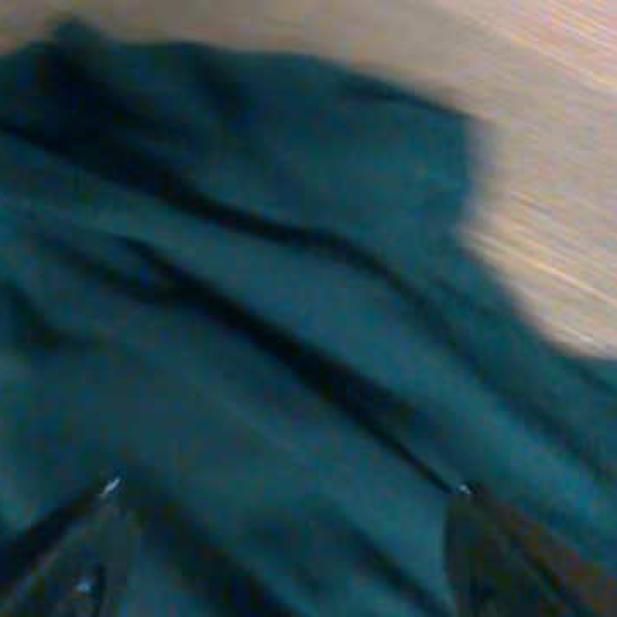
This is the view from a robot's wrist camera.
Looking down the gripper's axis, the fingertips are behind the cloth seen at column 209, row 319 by 114 mm.
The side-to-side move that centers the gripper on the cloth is 29 mm left.
